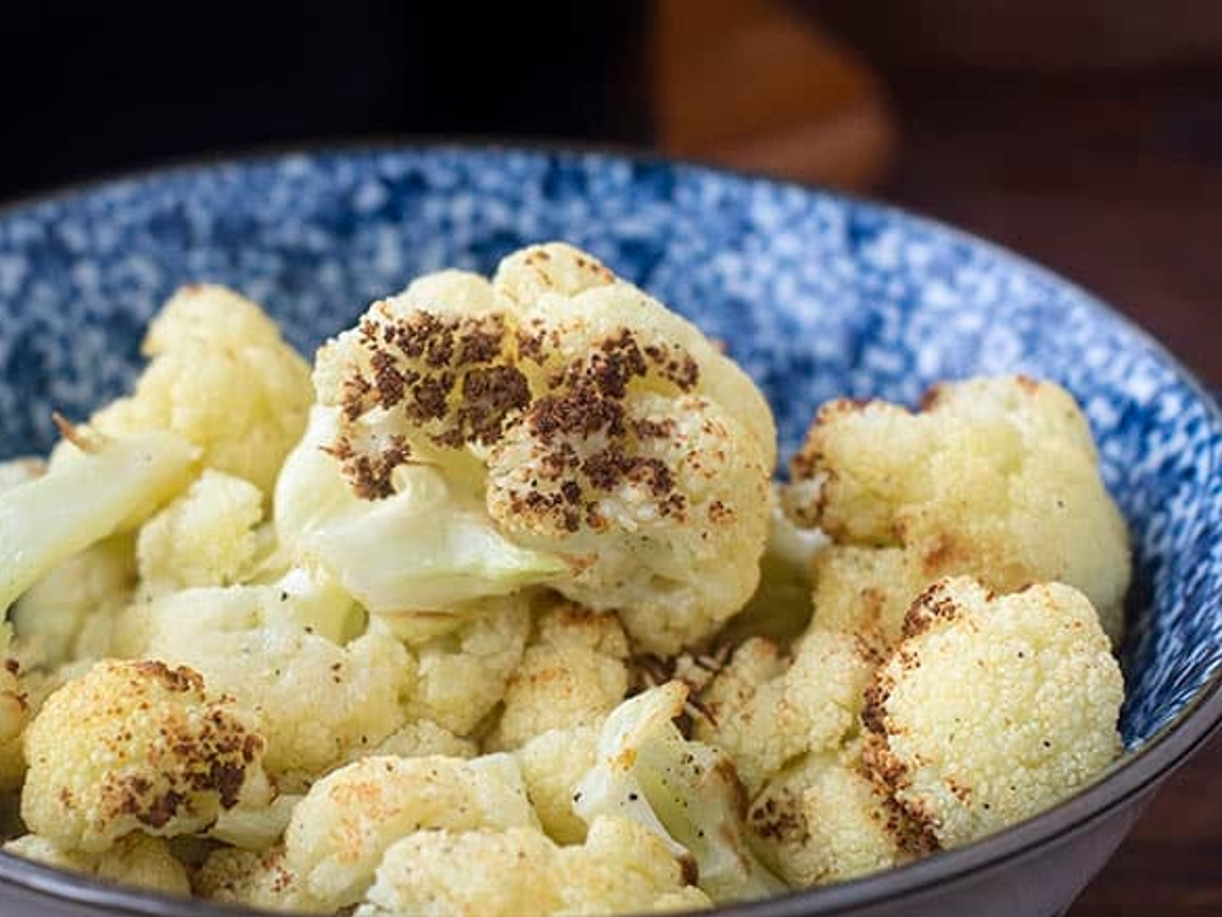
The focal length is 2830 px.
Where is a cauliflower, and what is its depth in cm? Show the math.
Pixel: (535, 454)
Endpoints: (310, 425), (765, 479)
Size in pixels = sqrt((765 - 310)**2 + (479 - 425)**2) = 458 px
Actual size ~ 5.2 cm
Depth = focal length * actual size / size in pixels = 2830 * 5.2 / 458 = 32.1 cm
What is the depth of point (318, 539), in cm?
32.8
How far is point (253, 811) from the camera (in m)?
0.31
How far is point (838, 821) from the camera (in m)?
0.32
